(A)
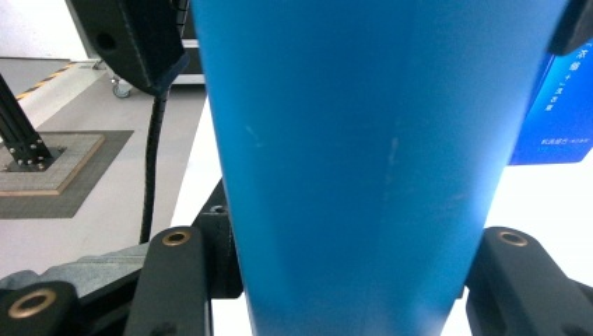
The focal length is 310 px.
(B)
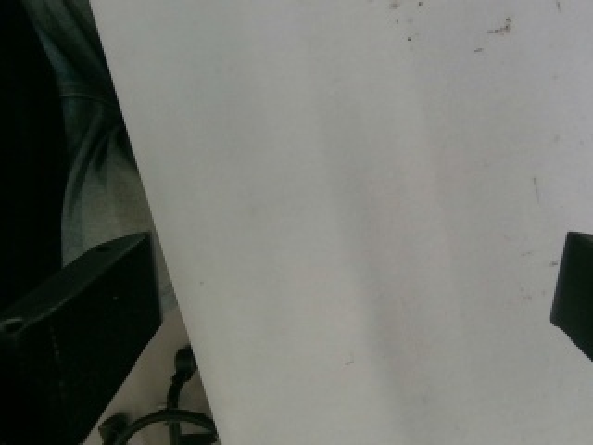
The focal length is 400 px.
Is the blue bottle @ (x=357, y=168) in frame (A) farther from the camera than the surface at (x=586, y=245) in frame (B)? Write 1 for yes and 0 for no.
0
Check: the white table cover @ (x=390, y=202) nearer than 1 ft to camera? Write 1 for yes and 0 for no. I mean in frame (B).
1
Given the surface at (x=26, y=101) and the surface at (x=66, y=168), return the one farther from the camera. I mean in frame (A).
The surface at (x=26, y=101)
